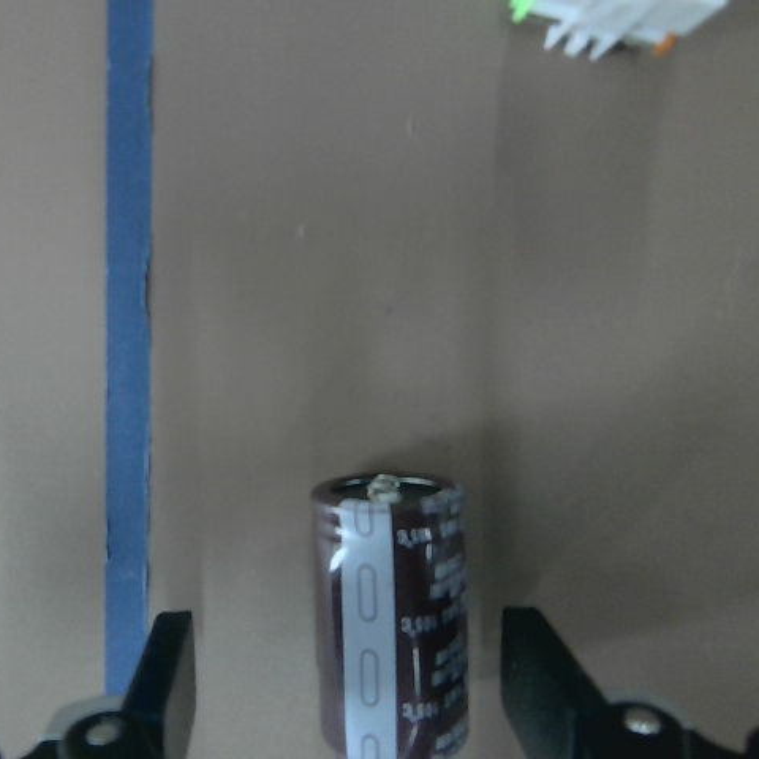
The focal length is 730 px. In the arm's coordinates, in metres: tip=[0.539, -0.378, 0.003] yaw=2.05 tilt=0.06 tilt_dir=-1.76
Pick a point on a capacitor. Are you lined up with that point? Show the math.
Capacitor: pixel (396, 625)
Spot straight below the gripper: (344, 644)
Gap right in the picture ≈ 0.009 m
Gap up in the picture ≈ 0.016 m
Picture right, in the arm's axes = (cos(yaw), sin(yaw)) = (cos(2.05), sin(2.05)) = (-0.461, 0.887)
Picture up, in the arm's axes = (-sin(yaw), cos(yaw)) = (-0.887, -0.461)
Move = gap right × picture right + gap up × picture up = 0.009 × (-0.461, 0.887) + 0.016 × (-0.887, -0.461) = (-0.018, 0.001) m
Target = tip + move = (0.539, -0.378) + (-0.018, 0.001) = (0.521, -0.377) m
Distance to move = √((-0.018)² + 0.001²) = 0.018 m
Lined up (within 0.02 m)? 0.018 < 0.02, so yes
